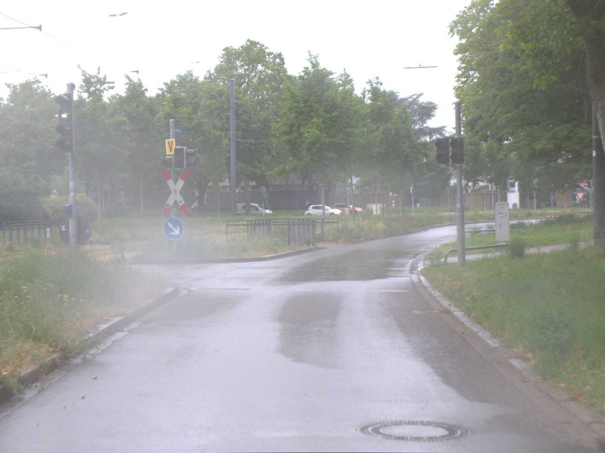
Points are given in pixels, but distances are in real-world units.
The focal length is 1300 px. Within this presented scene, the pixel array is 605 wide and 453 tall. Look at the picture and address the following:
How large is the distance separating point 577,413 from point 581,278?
11.5m

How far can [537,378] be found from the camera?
11.8 meters

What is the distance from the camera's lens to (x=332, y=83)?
53302 mm

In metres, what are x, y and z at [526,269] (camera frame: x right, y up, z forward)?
(4.14, -0.79, 23.84)

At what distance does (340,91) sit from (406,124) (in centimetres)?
1377

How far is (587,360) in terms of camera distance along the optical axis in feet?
38.8

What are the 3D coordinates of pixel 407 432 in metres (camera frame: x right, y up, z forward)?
(0.73, -1.44, 9.09)

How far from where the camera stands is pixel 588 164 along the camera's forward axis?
177 feet

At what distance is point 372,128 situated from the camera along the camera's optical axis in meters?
54.4

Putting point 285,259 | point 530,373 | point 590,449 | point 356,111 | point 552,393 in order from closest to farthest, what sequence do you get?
1. point 590,449
2. point 552,393
3. point 530,373
4. point 285,259
5. point 356,111

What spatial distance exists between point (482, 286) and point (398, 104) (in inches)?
1771

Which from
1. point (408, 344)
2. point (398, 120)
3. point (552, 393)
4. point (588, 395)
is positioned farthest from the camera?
point (398, 120)

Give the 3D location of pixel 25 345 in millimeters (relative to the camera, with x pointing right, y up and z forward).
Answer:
(-2602, -1112, 12239)

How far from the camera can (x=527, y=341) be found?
13.3 metres

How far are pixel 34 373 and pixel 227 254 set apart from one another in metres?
24.7

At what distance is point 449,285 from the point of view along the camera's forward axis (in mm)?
23709

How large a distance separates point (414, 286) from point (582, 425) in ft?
50.8

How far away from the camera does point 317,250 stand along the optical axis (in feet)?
139

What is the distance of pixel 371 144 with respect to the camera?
5291 centimetres

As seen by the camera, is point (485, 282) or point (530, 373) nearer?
point (530, 373)

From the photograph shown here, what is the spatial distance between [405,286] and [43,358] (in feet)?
45.5

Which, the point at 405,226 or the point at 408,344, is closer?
the point at 408,344

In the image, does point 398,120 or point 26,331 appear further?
point 398,120
